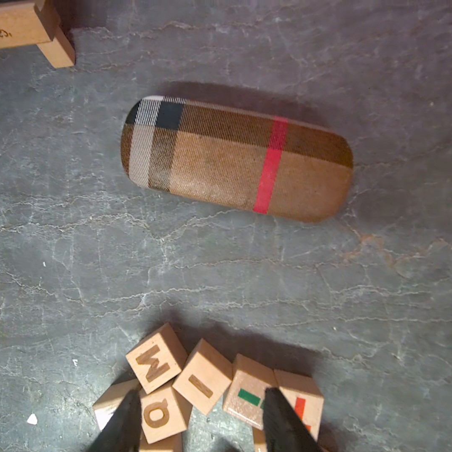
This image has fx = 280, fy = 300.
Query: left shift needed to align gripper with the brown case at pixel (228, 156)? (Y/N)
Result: N
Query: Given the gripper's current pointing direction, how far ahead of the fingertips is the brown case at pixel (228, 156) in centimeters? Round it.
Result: 13 cm
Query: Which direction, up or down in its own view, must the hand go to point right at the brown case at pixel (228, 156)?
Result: up
